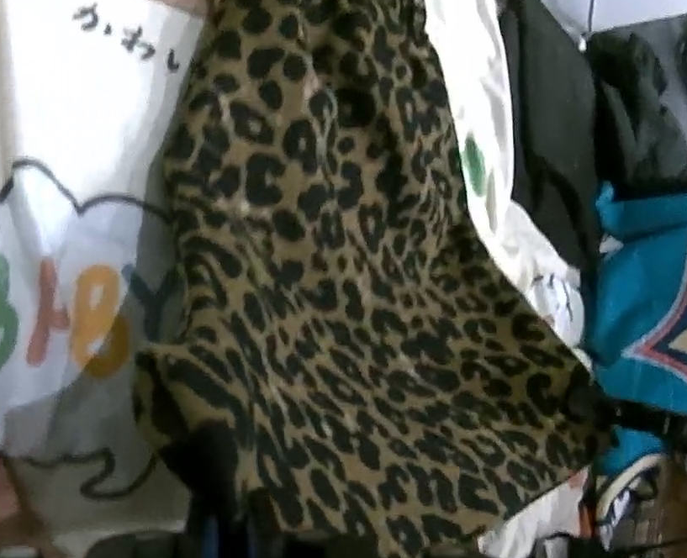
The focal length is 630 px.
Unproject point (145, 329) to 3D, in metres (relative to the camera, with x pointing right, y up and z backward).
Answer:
(-0.089, -0.022, -0.270)

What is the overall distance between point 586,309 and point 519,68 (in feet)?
1.001

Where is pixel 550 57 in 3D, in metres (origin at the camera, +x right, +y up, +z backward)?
(0.247, 0.258, -0.668)

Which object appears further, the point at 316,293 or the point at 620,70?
the point at 620,70

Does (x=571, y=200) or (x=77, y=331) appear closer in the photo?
(x=77, y=331)

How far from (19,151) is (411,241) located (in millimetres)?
266

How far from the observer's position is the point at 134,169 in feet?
0.889

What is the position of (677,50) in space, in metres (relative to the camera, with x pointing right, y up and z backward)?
(0.617, 0.420, -0.960)

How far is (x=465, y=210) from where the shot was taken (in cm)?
48.0

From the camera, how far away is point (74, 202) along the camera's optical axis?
0.244m

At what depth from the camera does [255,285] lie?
29.4 cm

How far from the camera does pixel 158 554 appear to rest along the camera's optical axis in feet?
0.298

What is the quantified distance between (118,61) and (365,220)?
182 mm

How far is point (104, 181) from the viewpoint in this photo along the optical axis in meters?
0.257

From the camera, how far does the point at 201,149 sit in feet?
0.947

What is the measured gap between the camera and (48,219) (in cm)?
23.4

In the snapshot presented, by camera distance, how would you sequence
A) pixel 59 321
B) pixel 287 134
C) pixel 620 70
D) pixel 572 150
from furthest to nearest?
pixel 620 70, pixel 572 150, pixel 287 134, pixel 59 321

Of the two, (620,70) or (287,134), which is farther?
(620,70)

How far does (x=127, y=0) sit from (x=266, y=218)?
0.133 meters

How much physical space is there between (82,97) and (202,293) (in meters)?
0.103

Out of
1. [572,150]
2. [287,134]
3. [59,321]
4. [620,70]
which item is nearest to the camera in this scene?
[59,321]

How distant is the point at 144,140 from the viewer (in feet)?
0.904

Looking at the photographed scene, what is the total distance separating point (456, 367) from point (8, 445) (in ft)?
0.940
